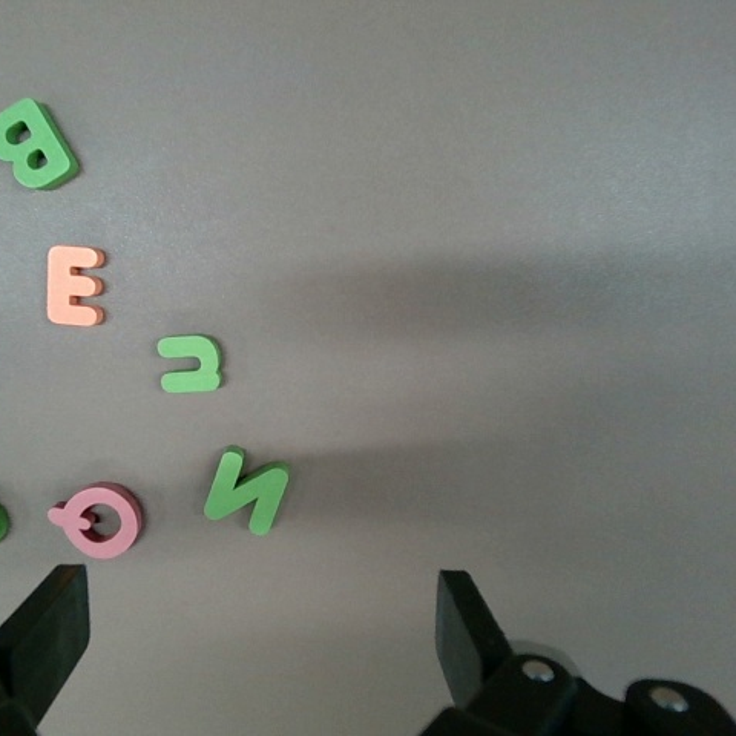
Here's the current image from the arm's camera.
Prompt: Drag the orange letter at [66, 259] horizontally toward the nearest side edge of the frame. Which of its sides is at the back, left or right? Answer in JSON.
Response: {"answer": "right"}

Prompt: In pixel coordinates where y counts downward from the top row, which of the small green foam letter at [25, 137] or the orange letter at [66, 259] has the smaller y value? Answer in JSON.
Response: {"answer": "the small green foam letter"}

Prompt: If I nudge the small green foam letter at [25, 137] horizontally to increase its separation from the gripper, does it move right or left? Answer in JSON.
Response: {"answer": "left"}

